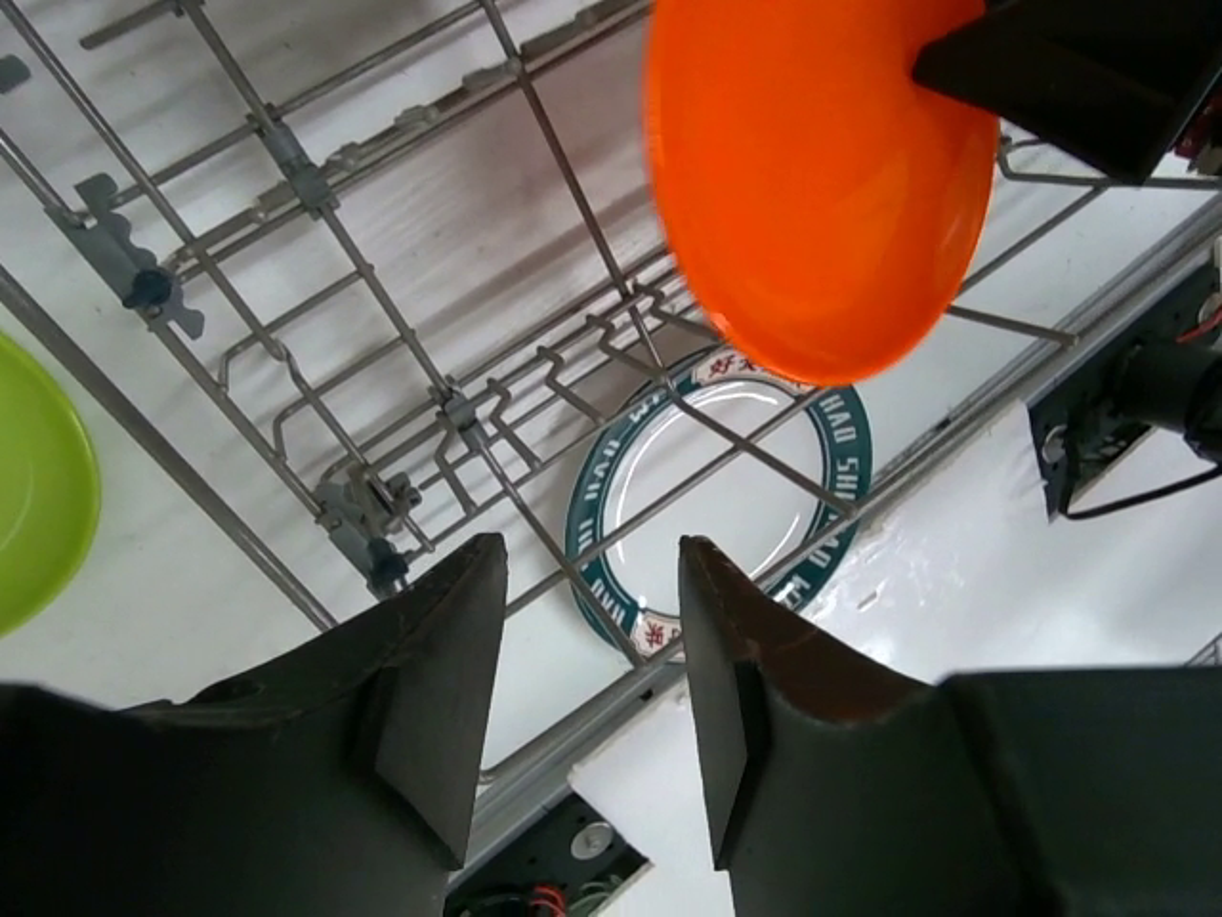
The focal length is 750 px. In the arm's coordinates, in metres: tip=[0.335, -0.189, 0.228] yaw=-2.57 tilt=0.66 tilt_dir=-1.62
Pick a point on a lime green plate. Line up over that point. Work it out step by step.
Lime green plate: pixel (48, 467)
Spot straight below the gripper: (404, 351)
Offset right in the picture ~ -0.138 m
Offset up in the picture ~ -0.029 m
Picture right, in the arm's axes = (cos(yaw), sin(yaw)) = (cos(-2.57), sin(-2.57)) = (-0.841, -0.541)
Picture up, in the arm's axes = (-sin(yaw), cos(yaw)) = (0.541, -0.841)
Move = offset right * picture right + offset up * picture up = -0.138 * (-0.841, -0.541) + (-0.029) * (0.541, -0.841) = (0.100, 0.099) m
Goal = tip + move = (0.335, -0.189) + (0.100, 0.099) = (0.435, -0.090) m
Distance to move = sqrt(0.100**2 + 0.099**2) = 0.141 m
Lined up before the move (within 0.02 m)? 0.141 >= 0.02, so no
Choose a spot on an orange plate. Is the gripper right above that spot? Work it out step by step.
Orange plate: pixel (821, 182)
Spot straight below the gripper: (404, 351)
Offset right in the picture ~ 0.119 m
Offset up in the picture ~ 0.069 m
Picture right, in the arm's axes = (cos(yaw), sin(yaw)) = (cos(-2.57), sin(-2.57)) = (-0.841, -0.541)
Picture up, in the arm's axes = (-sin(yaw), cos(yaw)) = (0.541, -0.841)
Move = offset right * picture right + offset up * picture up = 0.119 * (-0.841, -0.541) + 0.069 * (0.541, -0.841) = (-0.063, -0.122) m
Goal = tip + move = (0.335, -0.189) + (-0.063, -0.122) = (0.272, -0.311) m
Distance to move = sqrt((-0.063)**2 + (-0.122)**2) = 0.137 m
Lined up (within 0.02 m)? 0.137 >= 0.02, so no
